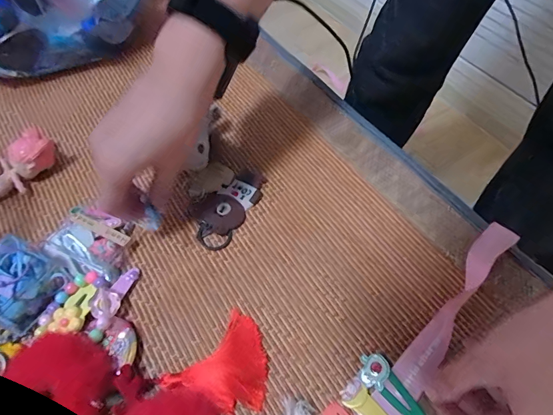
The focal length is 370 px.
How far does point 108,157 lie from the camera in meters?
0.25

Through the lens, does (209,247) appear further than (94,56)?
No

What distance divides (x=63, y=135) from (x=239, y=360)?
0.31m

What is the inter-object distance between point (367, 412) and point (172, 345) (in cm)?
15.1

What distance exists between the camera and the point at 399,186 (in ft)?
1.15

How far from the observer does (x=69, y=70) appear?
46.5cm

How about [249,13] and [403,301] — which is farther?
[403,301]

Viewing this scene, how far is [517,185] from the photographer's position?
51.8 centimetres

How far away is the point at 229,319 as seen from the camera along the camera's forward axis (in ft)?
0.98

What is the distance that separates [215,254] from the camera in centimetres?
33.0

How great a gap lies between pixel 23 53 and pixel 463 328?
20.59 inches

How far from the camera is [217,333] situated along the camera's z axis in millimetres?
292

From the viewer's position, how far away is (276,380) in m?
0.27

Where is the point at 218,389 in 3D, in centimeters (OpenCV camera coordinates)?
(-4.1, 12.9, 26.7)

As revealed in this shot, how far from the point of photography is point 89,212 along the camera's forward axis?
0.35m

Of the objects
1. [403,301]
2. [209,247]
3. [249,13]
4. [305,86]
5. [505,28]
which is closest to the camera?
[249,13]

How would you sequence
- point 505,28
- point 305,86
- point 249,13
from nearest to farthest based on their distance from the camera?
point 249,13, point 305,86, point 505,28

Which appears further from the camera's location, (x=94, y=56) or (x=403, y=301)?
(x=94, y=56)

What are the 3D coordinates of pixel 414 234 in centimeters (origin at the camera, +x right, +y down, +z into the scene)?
(12.3, 2.4, 32.6)

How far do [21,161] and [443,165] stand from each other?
97.2 centimetres

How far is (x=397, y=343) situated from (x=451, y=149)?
0.88 m

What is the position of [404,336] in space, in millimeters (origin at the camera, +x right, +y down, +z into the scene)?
(98, 98, 280)

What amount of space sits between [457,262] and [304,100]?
0.24 m
